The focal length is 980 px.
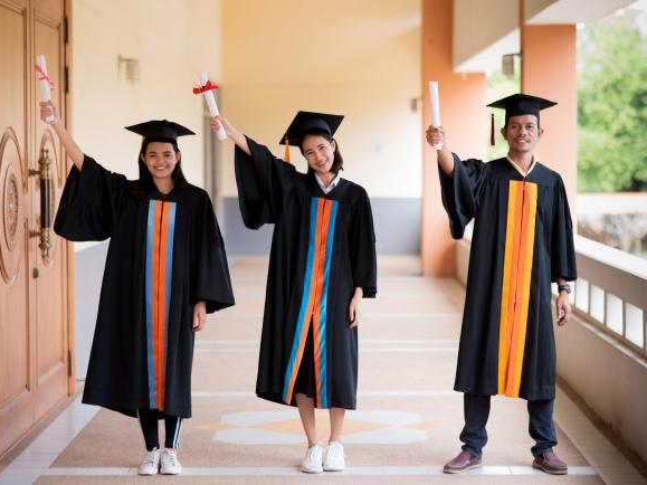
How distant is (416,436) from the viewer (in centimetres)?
479

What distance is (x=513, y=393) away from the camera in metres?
4.08

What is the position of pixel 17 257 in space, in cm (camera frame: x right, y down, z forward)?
(-145, 7, 461)

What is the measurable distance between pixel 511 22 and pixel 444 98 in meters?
3.75

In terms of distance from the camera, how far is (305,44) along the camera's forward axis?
47.2 ft

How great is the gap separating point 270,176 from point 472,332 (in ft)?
3.52

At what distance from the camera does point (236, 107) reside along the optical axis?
14468 millimetres

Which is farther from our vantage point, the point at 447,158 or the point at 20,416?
the point at 20,416

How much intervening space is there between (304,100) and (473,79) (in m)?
3.53

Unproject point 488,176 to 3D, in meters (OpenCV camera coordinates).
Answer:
(0.70, -0.28, 4.11)

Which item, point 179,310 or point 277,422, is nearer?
point 179,310

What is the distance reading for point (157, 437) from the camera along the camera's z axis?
4207 mm

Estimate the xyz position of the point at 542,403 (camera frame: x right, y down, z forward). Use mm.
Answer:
(933, 688, 4161)

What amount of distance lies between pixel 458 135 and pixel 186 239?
26.1ft

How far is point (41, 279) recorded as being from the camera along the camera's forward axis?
5.08 meters

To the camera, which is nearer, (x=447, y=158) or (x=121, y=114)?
(x=447, y=158)

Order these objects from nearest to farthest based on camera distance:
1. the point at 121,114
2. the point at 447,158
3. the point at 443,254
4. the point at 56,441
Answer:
the point at 447,158 → the point at 56,441 → the point at 121,114 → the point at 443,254

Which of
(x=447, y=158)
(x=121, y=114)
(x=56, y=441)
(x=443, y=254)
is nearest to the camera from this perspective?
(x=447, y=158)

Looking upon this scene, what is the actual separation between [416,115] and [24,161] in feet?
33.5

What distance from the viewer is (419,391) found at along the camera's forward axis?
5.83 metres

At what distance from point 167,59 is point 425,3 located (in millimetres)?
3665

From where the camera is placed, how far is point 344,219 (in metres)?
4.09

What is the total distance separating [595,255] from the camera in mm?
5665
